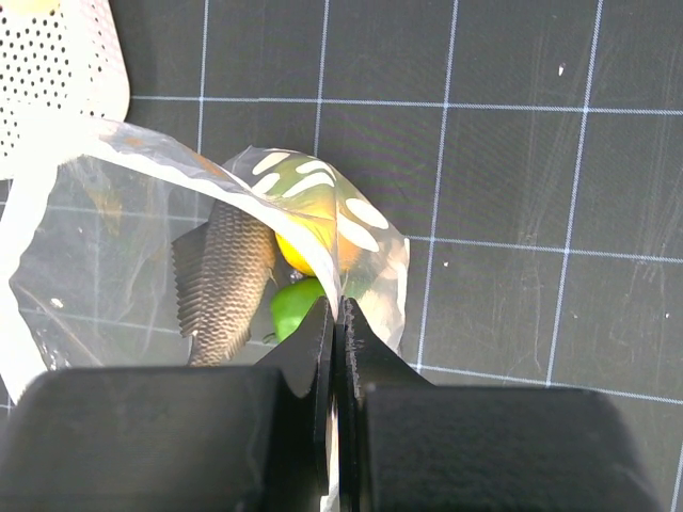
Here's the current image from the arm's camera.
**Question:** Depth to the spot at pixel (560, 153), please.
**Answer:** about 32.0 cm

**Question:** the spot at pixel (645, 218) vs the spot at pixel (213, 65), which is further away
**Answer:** the spot at pixel (213, 65)

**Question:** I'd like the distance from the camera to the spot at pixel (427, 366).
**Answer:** about 35.4 cm

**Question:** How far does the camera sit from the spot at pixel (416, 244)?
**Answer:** about 34.7 cm

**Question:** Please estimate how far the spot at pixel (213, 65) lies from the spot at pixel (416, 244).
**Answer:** about 23.7 cm

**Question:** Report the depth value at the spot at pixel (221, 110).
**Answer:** about 36.9 cm

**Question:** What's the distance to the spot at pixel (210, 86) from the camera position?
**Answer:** about 36.9 cm

